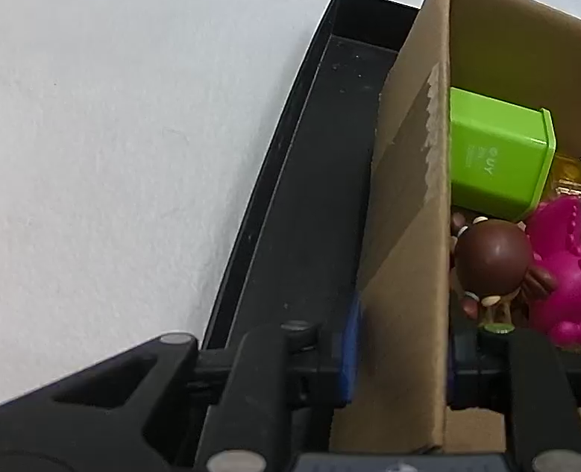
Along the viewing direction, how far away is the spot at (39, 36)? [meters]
Close to 0.306 m.
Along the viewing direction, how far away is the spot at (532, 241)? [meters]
Close to 0.222 m.
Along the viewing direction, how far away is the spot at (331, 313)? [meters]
Close to 0.226 m.
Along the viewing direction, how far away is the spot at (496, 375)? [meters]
Close to 0.094 m.
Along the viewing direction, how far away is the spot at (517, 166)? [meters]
Close to 0.219 m.
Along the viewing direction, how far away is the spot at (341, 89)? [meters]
Close to 0.305 m.
